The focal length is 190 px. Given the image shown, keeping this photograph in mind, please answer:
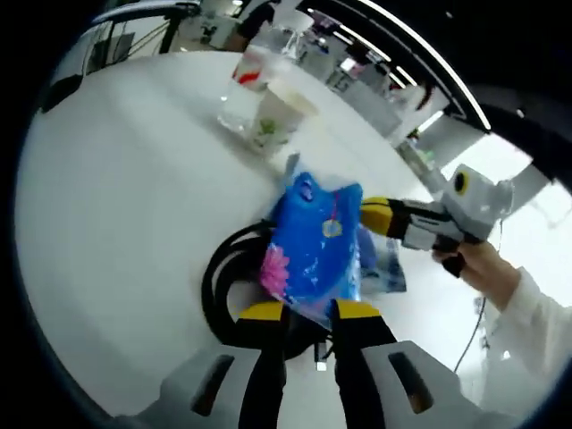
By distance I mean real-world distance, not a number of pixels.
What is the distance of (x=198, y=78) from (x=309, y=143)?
0.263m

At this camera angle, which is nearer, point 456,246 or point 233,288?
point 233,288

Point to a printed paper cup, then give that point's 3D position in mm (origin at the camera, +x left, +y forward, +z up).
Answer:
(281,112), at (23, 177, 114)

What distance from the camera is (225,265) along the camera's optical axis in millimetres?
131

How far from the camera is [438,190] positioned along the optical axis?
242.1 centimetres

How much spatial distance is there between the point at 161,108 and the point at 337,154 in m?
0.334

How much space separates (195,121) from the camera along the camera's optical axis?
0.631 ft

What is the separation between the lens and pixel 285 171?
24.4cm

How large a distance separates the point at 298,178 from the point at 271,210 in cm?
4.3

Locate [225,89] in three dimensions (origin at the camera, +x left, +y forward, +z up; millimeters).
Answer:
(146, 270, 243)

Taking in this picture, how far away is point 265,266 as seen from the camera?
135 mm

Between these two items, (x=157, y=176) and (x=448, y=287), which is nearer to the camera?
(x=157, y=176)

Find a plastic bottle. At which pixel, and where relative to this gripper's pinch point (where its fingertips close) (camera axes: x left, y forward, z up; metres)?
[255, 71], offset (0.051, 0.034, 0.215)

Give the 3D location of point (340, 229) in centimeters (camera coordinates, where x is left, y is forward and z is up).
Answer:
(-3.4, 17.3, -0.8)

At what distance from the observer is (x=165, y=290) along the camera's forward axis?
0.101m

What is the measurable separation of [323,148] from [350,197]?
20.2cm

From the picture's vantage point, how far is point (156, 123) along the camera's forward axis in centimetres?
15.3

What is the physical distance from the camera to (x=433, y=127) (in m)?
4.055

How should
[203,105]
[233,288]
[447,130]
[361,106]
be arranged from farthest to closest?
[447,130] > [361,106] > [203,105] > [233,288]

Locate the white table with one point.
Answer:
[116,197]

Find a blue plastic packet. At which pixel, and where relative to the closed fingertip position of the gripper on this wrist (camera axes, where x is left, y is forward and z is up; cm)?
(313,241), offset (-1.1, 3.3, 3.3)
